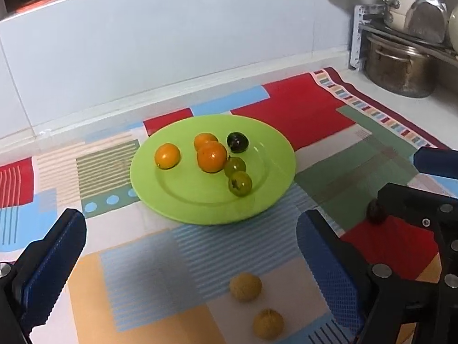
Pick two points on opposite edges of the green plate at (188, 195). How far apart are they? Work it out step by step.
Real size ≈ 21.2 cm
Edge pixels: (130, 177), (295, 162)
Size in pixels = √((295 - 130)² + (177 - 162)²) = 166 px
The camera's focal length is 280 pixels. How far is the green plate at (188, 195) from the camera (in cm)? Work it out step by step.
Depth = focal length · real size / size in pixels = 280 · 21.2 / 166 = 35.8 cm
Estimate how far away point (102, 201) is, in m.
0.350
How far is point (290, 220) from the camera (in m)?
0.290
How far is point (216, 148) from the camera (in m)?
0.355
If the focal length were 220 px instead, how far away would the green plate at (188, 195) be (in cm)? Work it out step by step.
Depth = focal length · real size / size in pixels = 220 · 21.2 / 166 = 28.1 cm
